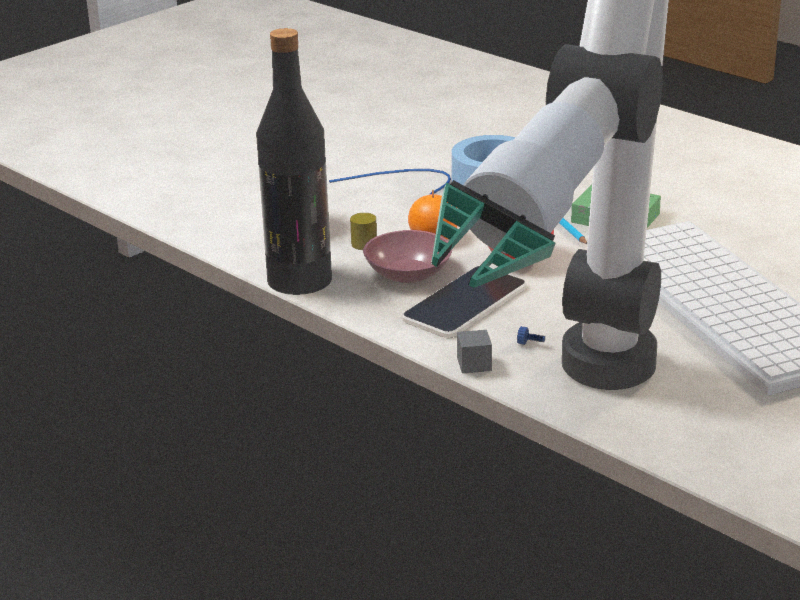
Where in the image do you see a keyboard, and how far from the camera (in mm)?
(728, 305), 1702 mm

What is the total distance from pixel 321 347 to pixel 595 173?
62.71 inches

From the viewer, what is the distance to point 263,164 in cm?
172.1

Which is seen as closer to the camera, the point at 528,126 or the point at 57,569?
the point at 528,126

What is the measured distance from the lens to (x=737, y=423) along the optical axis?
1530mm

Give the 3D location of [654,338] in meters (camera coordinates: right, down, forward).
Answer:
(0.264, 0.040, 1.611)

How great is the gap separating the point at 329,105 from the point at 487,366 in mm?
780

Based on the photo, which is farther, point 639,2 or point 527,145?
point 639,2

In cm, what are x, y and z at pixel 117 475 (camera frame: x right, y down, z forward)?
(-49.2, 30.6, 270.5)

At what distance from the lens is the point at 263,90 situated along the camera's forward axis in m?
2.350

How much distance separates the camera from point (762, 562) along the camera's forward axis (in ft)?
8.045

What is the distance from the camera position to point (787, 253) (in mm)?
1843

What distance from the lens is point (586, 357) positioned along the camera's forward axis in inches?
62.25

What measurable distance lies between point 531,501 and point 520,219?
1465 millimetres

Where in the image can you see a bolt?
(526, 336)

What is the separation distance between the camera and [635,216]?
60.13 inches

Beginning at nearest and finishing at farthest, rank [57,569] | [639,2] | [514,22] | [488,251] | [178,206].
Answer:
1. [639,2]
2. [488,251]
3. [178,206]
4. [57,569]
5. [514,22]

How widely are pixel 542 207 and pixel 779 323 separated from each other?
0.566 meters

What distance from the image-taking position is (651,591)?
239.8 centimetres
